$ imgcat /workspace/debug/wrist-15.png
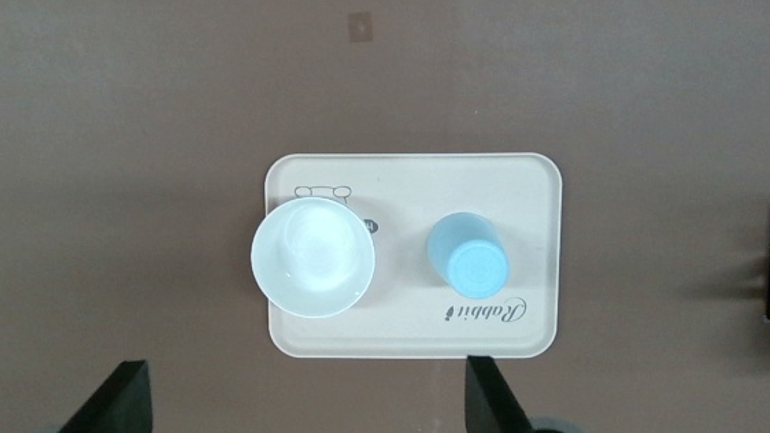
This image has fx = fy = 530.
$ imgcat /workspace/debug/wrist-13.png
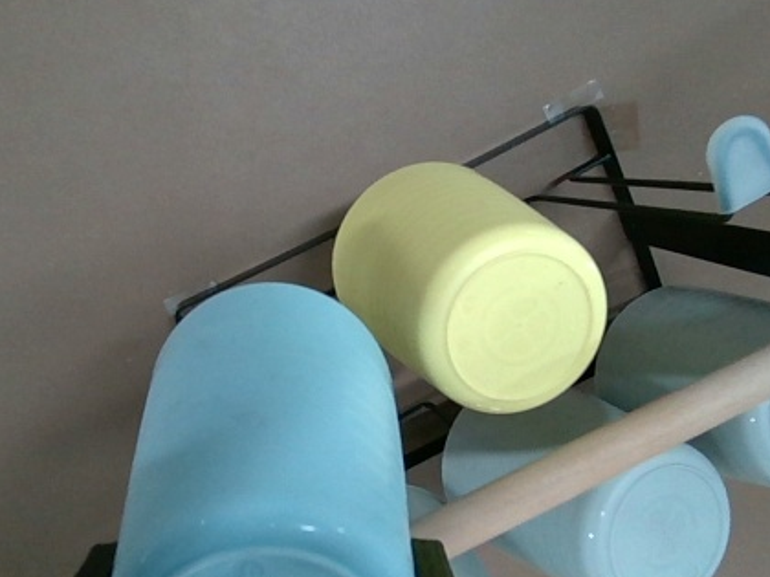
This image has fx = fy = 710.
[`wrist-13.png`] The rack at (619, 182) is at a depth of 14.0 inches.
